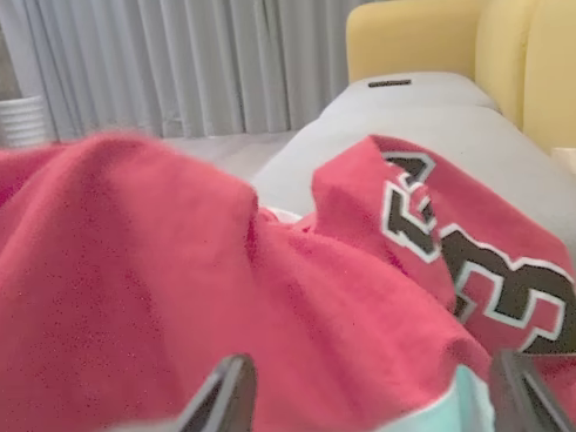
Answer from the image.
Prompt: Which of the spot at (320, 42) or the spot at (487, 284) is the shorter distance from the camera?
Response: The spot at (487, 284).

Prompt: What depth would a depth sensor at the camera report for the spot at (535, 325)?
Response: ~21 cm.

Prompt: What's the camera-distance offset of the spot at (368, 122) beyond the spot at (135, 399)?
Response: ~119 cm.

Prompt: Which one is farther, camera-wise: the spot at (124, 235) or the spot at (171, 132)?
Response: The spot at (171, 132).

